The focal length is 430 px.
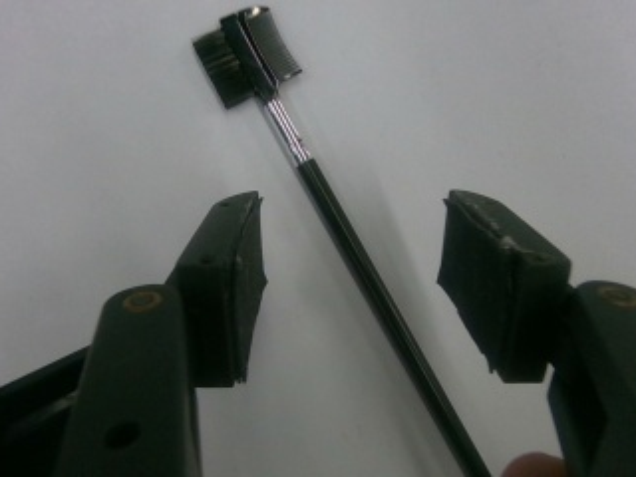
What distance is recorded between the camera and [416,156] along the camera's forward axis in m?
0.130

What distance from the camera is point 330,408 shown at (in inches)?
4.84

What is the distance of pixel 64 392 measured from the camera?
68mm

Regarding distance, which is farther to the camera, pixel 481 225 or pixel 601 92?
pixel 601 92

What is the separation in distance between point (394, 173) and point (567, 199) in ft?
0.181

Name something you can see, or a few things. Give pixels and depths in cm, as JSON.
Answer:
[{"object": "eyebrow brush", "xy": [320, 187], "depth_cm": 12.5}, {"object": "brow brush", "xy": [340, 213], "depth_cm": 12.6}]

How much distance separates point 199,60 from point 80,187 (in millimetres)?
50

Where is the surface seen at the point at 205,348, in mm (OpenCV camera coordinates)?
(-20, 19, 76)

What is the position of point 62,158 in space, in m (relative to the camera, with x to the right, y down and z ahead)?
(-0.072, -0.023, 0.122)

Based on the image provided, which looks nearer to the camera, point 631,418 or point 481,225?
point 631,418

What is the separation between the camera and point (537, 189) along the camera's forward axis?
0.132m

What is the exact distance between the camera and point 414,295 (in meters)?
0.127

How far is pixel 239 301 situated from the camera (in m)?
0.078

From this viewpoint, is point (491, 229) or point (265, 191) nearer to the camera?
point (491, 229)

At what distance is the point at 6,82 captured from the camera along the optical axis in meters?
0.122

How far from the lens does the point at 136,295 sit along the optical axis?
73 millimetres

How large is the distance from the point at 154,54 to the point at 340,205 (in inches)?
2.76

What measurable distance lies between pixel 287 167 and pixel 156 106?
0.042 meters
